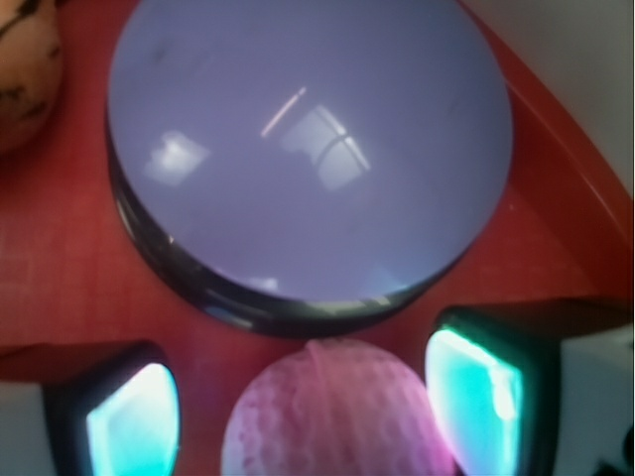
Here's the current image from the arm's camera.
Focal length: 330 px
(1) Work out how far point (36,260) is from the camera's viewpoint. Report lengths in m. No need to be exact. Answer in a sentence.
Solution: I'd estimate 0.07 m.
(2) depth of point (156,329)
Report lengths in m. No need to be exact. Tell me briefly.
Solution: 0.07 m from the camera.
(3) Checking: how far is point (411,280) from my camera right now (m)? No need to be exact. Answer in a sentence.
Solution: I'd estimate 0.05 m.
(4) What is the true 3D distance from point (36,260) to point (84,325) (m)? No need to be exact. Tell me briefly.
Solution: approx 0.02 m
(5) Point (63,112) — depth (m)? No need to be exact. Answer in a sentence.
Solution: The camera is 0.08 m from point (63,112).
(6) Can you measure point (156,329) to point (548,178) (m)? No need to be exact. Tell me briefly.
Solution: Roughly 0.11 m in a straight line.
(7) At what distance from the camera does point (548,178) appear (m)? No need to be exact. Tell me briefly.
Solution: Somewhere near 0.09 m.
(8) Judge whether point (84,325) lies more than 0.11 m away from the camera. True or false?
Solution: false
